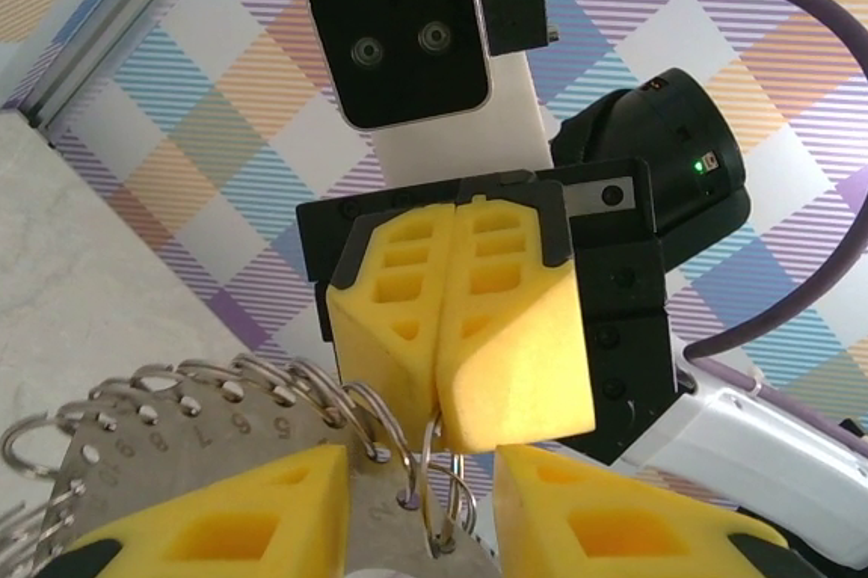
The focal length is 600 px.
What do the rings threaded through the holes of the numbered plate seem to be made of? They seem to be made of shiny metal.
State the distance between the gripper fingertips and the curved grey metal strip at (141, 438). 5.7 centimeters.
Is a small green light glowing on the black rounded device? Yes, a small green light is glowing on it.
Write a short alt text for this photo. Two robot grippers with yellow fingers work near a numbered grey plate with rings along its edge, above a colourful checked surface.
